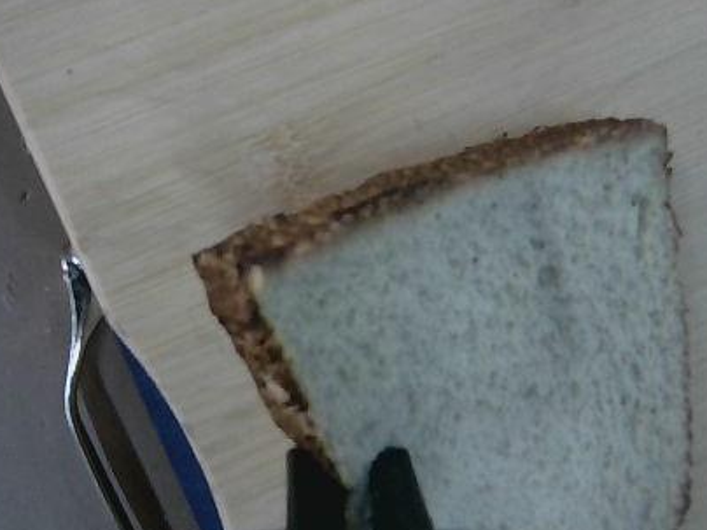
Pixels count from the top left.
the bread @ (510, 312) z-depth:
17.0 cm.
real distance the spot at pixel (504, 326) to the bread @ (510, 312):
0.3 cm.
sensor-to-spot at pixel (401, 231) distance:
15.4 cm.
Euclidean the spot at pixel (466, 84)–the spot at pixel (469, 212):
3.7 cm.
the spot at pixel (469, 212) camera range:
16.1 cm.
